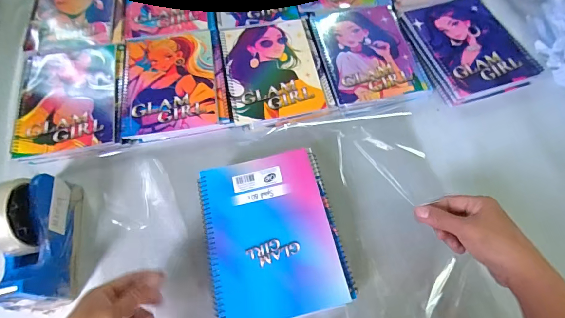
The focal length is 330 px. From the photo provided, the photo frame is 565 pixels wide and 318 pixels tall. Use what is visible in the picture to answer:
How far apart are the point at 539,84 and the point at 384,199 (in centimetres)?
33.1

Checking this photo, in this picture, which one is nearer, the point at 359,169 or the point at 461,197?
the point at 461,197

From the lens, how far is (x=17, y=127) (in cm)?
49.6

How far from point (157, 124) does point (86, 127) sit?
10.7 centimetres

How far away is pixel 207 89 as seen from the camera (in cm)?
53.0

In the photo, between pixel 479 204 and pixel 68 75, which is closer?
pixel 479 204

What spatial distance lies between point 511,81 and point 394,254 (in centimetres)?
34.2

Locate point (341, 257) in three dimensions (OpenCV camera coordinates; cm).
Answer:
(7.0, 11.6, 39.0)

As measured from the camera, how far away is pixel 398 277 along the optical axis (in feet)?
1.466

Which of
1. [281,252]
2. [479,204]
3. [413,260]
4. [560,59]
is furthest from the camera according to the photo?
[560,59]

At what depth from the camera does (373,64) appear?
0.547m

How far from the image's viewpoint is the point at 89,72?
55.2cm

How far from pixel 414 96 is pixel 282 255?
13.00 inches

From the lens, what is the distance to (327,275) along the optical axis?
0.379m

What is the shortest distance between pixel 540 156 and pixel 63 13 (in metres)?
0.841

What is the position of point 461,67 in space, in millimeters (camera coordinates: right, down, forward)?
(291, -150, 538)

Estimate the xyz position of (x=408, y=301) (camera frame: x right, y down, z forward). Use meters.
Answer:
(0.164, 0.185, 0.432)

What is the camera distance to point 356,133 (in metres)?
0.518

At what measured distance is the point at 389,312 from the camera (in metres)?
0.424

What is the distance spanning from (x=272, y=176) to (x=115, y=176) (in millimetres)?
251

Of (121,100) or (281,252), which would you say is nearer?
(281,252)

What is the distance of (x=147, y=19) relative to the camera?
60.2 centimetres

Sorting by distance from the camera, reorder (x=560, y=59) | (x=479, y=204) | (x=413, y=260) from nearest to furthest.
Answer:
(x=479, y=204)
(x=413, y=260)
(x=560, y=59)
